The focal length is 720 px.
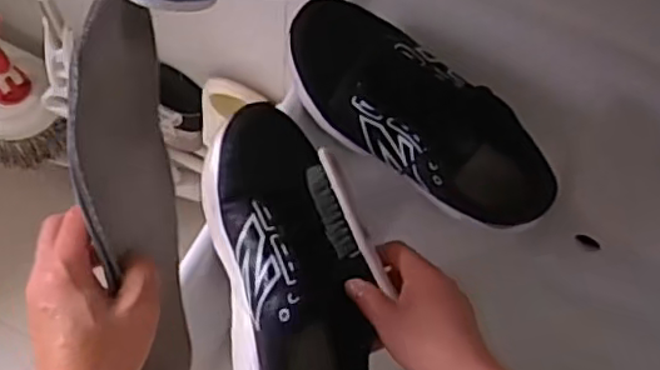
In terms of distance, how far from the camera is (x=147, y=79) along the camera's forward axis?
456mm

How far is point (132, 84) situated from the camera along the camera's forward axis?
0.444 metres

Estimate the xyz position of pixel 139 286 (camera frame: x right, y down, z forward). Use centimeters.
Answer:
(-10.7, 5.7, 39.8)

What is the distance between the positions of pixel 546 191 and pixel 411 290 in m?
0.163

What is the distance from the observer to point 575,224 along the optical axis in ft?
2.271

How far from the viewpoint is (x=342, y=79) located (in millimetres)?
620

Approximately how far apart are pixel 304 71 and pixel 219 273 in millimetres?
190

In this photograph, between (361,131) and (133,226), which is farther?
(361,131)

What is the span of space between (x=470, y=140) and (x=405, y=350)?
0.622ft

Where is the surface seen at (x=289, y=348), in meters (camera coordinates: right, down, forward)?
(-0.030, 0.117, 0.517)

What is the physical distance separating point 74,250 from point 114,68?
4.46 inches

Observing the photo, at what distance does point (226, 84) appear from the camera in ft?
3.541

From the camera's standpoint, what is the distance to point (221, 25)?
1.043 m

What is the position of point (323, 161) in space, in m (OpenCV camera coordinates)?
(-0.006, -0.018, 0.543)

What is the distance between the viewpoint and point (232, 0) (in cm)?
101.6

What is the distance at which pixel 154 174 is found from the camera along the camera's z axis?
1.525 ft

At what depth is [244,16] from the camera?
40.06 inches

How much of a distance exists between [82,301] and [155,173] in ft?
0.379

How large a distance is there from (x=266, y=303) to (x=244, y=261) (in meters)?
0.040
